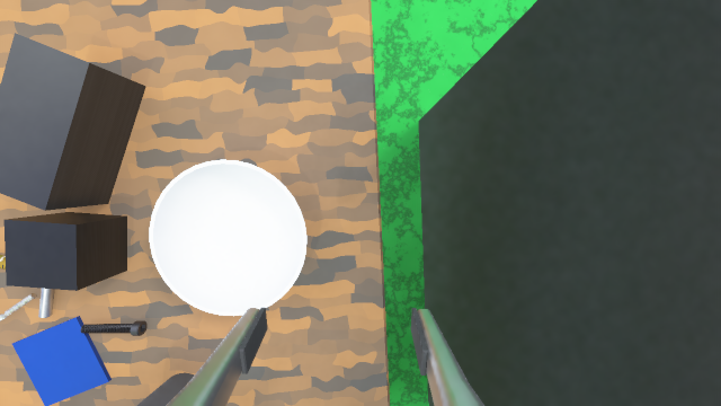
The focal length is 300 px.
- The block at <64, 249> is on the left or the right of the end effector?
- left
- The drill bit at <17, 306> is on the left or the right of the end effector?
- left
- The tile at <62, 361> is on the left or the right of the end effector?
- left
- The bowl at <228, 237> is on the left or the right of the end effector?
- left
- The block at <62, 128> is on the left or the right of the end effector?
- left
